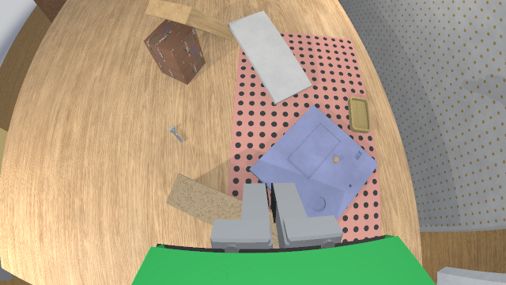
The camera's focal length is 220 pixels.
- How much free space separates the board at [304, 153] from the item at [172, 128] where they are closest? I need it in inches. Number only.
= 5.1
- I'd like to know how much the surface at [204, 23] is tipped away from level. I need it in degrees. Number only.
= 90
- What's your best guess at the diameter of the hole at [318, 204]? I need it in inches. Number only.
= 1.0
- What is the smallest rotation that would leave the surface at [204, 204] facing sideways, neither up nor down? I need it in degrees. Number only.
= 90
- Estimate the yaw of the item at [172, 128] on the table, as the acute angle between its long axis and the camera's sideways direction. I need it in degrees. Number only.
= 47
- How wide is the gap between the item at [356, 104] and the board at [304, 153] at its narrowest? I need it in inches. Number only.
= 0.7
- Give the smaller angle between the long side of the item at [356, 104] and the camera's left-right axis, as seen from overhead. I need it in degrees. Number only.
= 84
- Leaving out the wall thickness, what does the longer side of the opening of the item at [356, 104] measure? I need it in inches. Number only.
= 2.5
